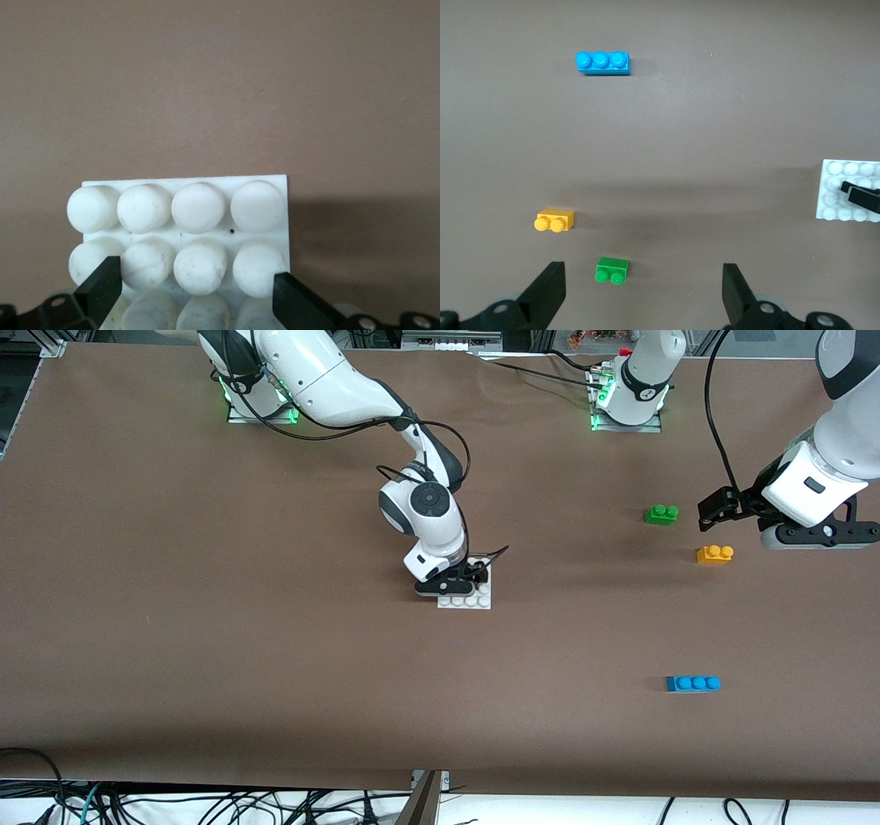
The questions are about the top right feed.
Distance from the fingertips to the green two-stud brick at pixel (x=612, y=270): 418 millimeters.
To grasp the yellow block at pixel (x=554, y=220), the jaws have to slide left.
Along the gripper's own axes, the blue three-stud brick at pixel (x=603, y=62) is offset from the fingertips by 97 millimeters left, 225 millimeters up and 337 millimeters forward.
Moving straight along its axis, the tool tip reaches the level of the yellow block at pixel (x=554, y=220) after 355 millimeters.
